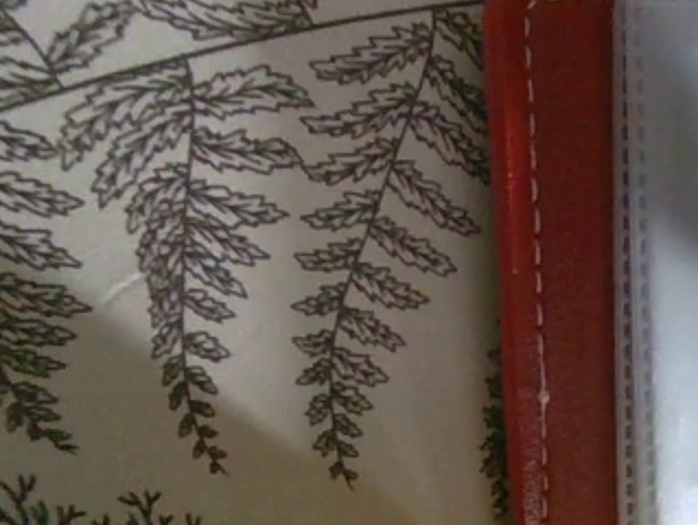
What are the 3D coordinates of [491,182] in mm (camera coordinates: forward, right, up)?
(81, 14, 8)

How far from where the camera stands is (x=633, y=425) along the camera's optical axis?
0.270ft

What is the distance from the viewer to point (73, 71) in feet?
0.24

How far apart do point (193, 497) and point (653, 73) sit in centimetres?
5.8

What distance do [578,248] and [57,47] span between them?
4.7 cm

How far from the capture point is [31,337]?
0.246ft

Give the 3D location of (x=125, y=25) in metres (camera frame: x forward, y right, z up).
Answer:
(0.075, -0.018, 0.019)

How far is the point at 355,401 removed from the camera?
0.08 metres

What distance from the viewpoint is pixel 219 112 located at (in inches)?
3.07

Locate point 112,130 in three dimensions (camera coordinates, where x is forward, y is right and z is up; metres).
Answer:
(0.076, -0.019, 0.011)

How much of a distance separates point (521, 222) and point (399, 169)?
1.3 cm

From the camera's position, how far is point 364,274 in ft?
0.27

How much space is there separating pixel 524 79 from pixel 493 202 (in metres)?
0.01

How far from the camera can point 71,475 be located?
0.251 feet

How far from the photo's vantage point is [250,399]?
0.08m

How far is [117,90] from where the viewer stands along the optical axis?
2.97 inches
